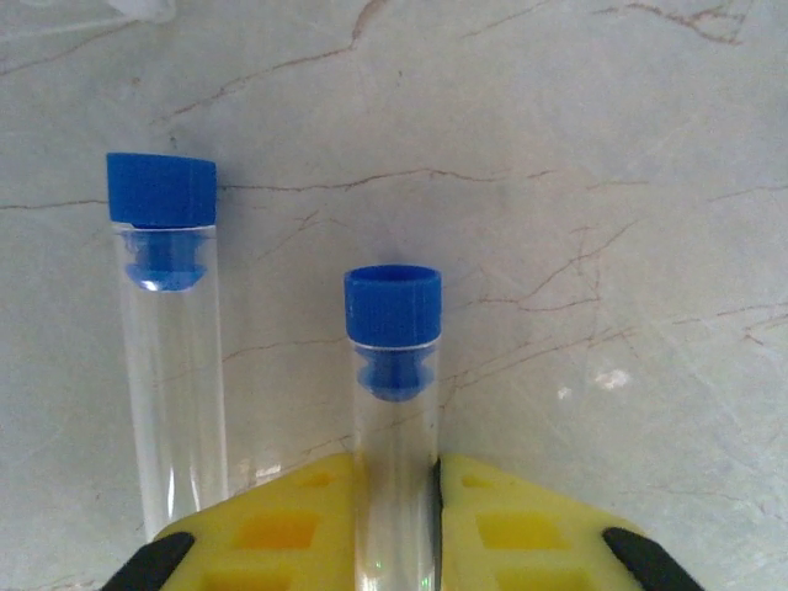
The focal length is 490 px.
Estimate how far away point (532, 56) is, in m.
0.075
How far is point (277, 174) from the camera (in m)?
0.081
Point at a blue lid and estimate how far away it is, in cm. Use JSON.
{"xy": [156, 191], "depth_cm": 7.0}
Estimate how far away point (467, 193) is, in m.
0.080
